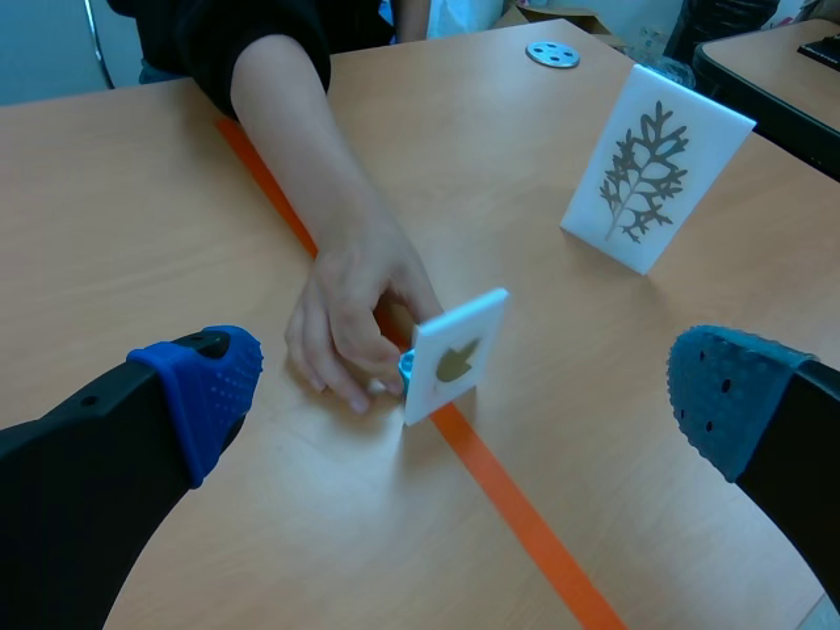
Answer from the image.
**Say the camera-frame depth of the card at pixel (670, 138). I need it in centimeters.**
38.5 cm.

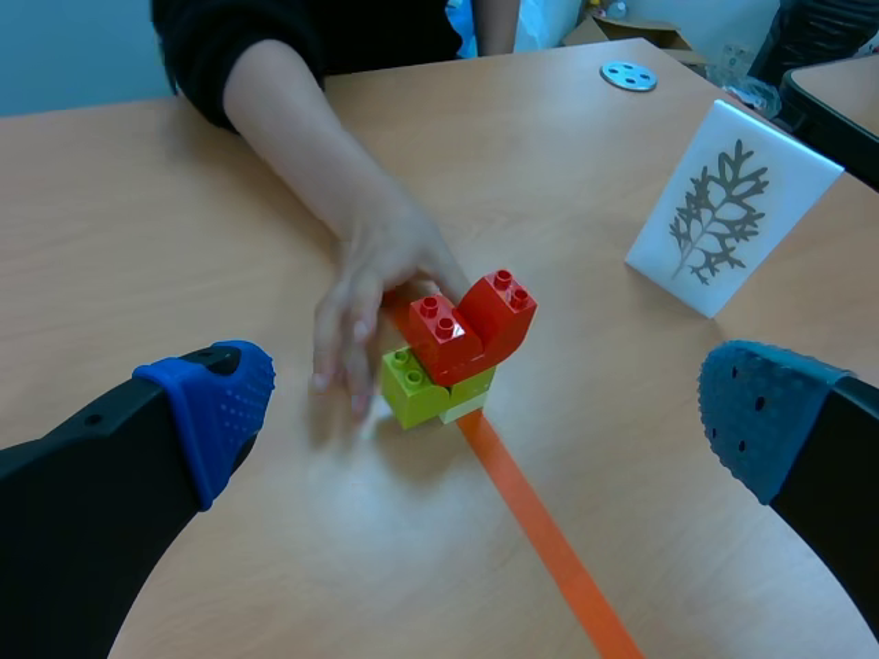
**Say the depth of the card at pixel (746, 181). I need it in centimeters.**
38.3 cm.

